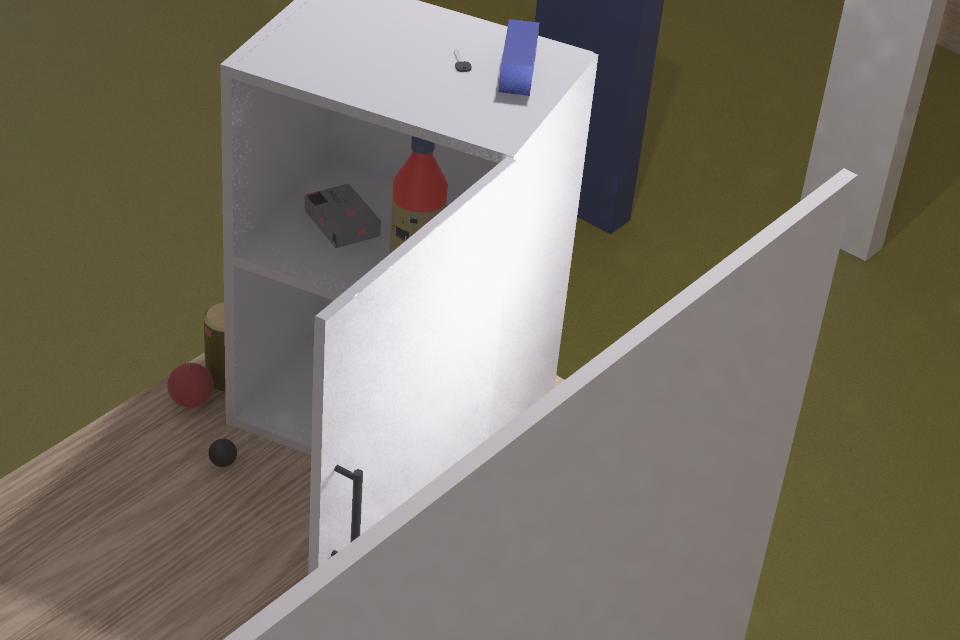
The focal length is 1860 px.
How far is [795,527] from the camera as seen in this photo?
150.04 inches

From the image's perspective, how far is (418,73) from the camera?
2.311 meters

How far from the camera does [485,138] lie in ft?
7.244

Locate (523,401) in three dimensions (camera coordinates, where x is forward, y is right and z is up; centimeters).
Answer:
(258.9, 6.1, -11.4)

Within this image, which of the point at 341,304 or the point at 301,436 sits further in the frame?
the point at 301,436

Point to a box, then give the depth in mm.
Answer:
(342, 215), 2514 mm

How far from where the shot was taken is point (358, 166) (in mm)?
2652

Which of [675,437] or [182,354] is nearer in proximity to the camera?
[675,437]

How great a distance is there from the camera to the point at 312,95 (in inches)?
88.93

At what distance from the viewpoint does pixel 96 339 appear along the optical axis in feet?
13.478

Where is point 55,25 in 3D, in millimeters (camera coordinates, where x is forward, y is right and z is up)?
(5133, -1172, 813)

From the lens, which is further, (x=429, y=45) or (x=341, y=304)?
(x=429, y=45)

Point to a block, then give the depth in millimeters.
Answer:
[518,57], 2277 millimeters

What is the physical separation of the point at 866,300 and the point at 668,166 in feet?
2.222

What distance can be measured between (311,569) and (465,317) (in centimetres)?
35.0

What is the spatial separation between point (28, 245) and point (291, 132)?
6.581 ft

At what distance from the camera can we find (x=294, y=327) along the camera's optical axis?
275.0cm

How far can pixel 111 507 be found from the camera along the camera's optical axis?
2.519 metres

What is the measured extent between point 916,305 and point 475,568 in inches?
107.22
